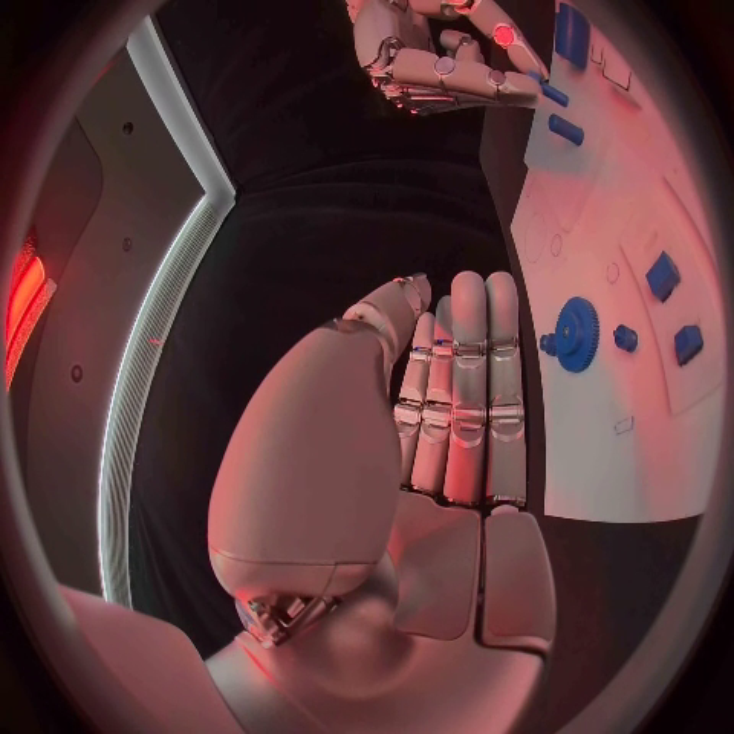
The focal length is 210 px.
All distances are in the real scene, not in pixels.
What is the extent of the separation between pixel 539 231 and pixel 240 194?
1.640 meters

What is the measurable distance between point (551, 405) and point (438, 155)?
93.3cm

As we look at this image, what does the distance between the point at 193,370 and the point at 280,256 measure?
1.965 ft

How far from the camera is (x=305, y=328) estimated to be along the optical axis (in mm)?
669

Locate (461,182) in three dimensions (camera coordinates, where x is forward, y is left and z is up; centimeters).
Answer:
(68.8, -37.9, 61.5)

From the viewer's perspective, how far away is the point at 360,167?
2.706ft

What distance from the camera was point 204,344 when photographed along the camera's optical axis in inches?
31.10

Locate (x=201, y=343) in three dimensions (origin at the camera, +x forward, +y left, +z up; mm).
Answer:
(800, 808, 91)

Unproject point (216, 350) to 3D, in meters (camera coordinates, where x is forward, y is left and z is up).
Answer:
(0.758, 0.666, 0.056)

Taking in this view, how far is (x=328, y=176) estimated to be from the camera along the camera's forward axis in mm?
864

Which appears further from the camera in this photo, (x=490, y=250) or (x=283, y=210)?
(x=283, y=210)

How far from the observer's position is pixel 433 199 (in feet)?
2.282

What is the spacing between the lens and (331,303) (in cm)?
67.0

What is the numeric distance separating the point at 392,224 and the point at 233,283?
0.751 metres

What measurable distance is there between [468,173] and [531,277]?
74.8 centimetres

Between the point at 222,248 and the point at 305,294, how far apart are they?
2.482 ft

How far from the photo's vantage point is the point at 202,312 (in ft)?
2.804

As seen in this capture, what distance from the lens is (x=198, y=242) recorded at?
0.965 meters

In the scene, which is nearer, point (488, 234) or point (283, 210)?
point (488, 234)

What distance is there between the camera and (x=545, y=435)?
0.200 m
